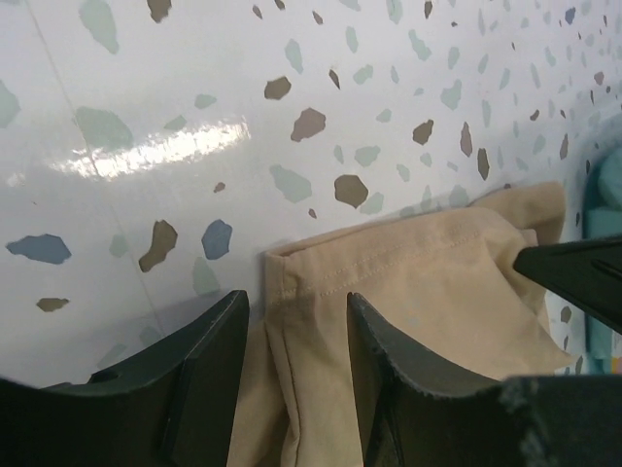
**Hey, is the cloth at pixel 437,272 within 20 centimetres of your fingertips right now?**
Yes

